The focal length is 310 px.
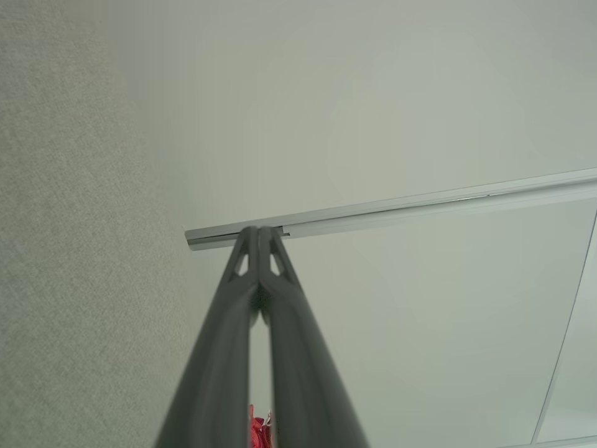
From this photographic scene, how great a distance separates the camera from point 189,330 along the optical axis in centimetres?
38.6

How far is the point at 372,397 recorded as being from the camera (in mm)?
1081

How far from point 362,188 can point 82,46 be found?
0.60 meters

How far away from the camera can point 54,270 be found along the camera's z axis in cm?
18.2

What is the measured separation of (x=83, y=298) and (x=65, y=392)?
0.06 meters

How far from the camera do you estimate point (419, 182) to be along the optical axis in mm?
735

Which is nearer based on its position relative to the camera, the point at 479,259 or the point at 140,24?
the point at 140,24

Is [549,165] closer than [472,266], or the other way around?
[549,165]

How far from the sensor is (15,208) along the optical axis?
160 millimetres

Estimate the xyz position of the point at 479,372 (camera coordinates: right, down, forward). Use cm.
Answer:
(57.6, 47.5, 103.5)

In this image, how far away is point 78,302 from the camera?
0.656 feet

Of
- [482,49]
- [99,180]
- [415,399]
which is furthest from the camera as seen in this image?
[415,399]

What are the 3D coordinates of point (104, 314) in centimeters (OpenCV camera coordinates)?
(-15.2, 7.1, 22.4)

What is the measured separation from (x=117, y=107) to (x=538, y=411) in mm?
1551

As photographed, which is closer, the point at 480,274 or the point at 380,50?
the point at 380,50

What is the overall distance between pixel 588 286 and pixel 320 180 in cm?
77.8

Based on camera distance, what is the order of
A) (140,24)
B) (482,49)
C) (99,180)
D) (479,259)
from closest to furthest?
(99,180) → (140,24) → (482,49) → (479,259)

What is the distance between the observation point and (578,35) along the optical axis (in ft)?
1.99

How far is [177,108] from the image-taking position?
0.63 meters

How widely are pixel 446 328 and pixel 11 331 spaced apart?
101.8cm

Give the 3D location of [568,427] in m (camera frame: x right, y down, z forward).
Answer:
(0.982, 0.740, 1.171)

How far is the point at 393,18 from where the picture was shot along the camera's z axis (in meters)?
0.58

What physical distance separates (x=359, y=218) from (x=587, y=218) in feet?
1.82
